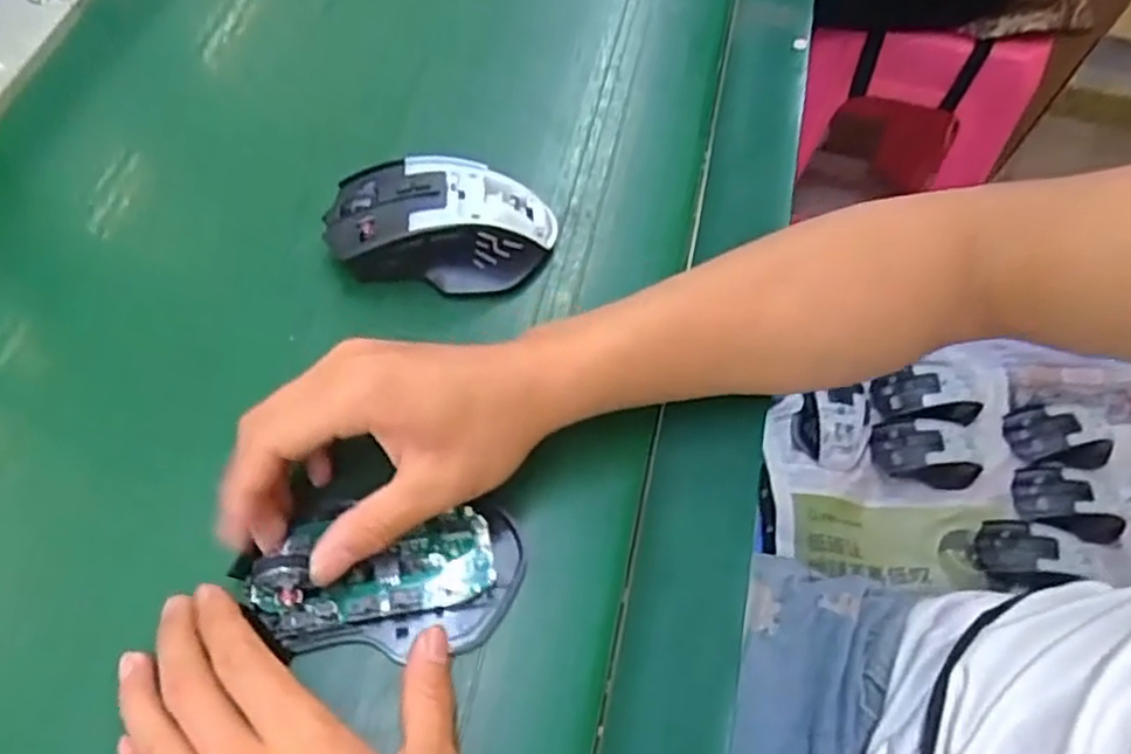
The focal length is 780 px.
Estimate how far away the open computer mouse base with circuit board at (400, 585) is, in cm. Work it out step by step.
Edge pixels: (237, 596), (523, 579)
Physical size: about 11.8 cm
Apparent size = sqrt((523 - 237)^2 + (596 - 579)^2) = 287 px
Distance from the camera = focal length * physical size / apparent size = 780 * 11.8 / 287 = 32.1 cm
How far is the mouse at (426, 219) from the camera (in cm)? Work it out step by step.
Edge pixels: (330, 204), (554, 247)
Physical size: about 11.8 cm
Apparent size = sqrt((554 - 330)^2 + (247 - 204)^2) = 228 px
Distance from the camera = focal length * physical size / apparent size = 780 * 11.8 / 228 = 40.4 cm
